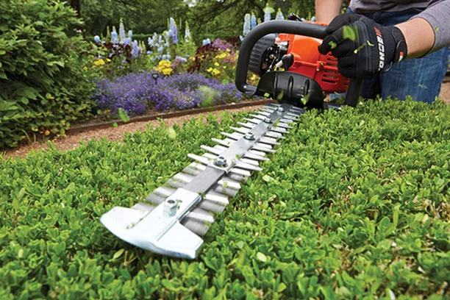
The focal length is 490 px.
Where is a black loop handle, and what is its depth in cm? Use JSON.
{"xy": [290, 30], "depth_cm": 95.5}
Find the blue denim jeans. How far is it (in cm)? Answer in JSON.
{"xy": [407, 70], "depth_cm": 138.0}
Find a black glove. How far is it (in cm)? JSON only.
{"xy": [362, 45], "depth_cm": 91.4}
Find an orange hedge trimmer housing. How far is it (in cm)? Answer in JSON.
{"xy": [315, 62], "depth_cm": 111.6}
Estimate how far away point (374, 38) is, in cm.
92.1
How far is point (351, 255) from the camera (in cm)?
62.7
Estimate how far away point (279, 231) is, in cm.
63.9
